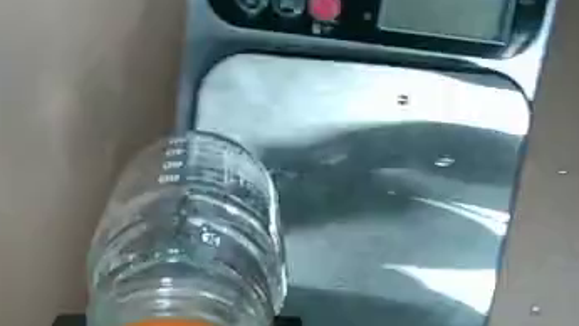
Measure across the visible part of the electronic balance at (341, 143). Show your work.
Real span ≈ 14.7 cm
Edge pixels: (180, 118), (520, 171)
Apparent span = √((520 - 180)² + (171 - 118)²) = 344 px
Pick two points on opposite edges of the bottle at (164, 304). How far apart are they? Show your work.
Real span ≈ 4.1 cm
Edge pixels: (90, 297), (273, 316)
Apparent span = √((273 - 90)² + (316 - 297)²) = 184 px
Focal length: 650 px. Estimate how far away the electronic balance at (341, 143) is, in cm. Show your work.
Distance = focal length × real span / apparent span = 650 × 14.7 / 344 = 27.8 cm
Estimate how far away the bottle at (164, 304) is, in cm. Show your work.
Distance = focal length × real span / apparent span = 650 × 4.1 / 184 = 14.5 cm
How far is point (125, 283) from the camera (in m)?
0.142
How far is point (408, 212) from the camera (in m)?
0.275
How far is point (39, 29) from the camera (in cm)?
26.8
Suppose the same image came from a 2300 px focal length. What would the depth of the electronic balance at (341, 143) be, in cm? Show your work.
Distance = focal length × real span / apparent span = 2300 × 14.7 / 344 = 98.3 cm
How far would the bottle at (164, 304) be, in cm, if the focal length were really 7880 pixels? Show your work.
Distance = focal length × real span / apparent span = 7880 × 4.1 / 184 = 175.6 cm
